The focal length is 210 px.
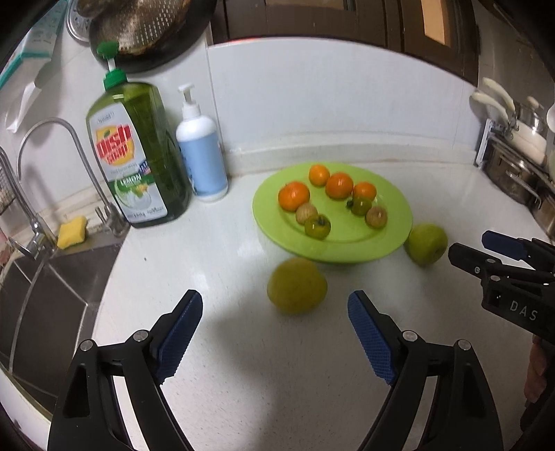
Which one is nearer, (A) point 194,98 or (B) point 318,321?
(B) point 318,321

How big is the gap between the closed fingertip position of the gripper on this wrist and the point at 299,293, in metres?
0.037

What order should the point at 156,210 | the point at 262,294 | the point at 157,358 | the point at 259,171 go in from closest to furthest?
the point at 157,358 < the point at 262,294 < the point at 156,210 < the point at 259,171

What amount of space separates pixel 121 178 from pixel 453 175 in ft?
2.170

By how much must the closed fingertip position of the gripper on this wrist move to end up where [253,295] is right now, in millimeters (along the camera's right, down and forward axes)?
(-21, 24, 75)

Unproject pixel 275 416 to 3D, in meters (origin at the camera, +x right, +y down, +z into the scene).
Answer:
(0.001, 0.140, 0.120)

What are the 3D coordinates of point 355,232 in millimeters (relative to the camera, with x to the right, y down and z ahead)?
(99, -4, 249)

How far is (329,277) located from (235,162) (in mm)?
268

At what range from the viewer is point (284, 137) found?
14.27 inches

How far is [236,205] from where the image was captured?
31.9cm

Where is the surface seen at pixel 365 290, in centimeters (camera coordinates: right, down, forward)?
(9.1, 5.5, 19.7)

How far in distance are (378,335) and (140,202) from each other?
12.40 inches

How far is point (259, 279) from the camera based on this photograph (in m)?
0.218

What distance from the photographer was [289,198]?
0.868ft

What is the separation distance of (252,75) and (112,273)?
372 mm

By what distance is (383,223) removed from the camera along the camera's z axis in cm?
23.8

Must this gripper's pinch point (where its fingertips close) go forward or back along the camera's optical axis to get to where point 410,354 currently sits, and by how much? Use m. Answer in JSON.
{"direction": "back", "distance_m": 0.073}

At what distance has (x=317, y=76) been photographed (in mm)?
285

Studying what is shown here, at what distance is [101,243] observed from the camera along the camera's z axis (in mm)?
312

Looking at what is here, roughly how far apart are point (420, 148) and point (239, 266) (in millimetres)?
472

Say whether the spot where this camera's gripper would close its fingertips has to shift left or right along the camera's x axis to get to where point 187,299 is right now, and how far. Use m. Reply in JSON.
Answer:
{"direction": "left", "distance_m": 0.044}

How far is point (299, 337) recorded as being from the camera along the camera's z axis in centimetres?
17.0

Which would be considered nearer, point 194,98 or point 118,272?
point 118,272

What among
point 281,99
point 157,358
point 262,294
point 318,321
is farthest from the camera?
point 281,99

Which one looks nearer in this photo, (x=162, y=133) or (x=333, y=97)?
(x=162, y=133)

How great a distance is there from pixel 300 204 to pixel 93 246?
0.399m

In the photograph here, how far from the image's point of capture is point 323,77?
286 mm
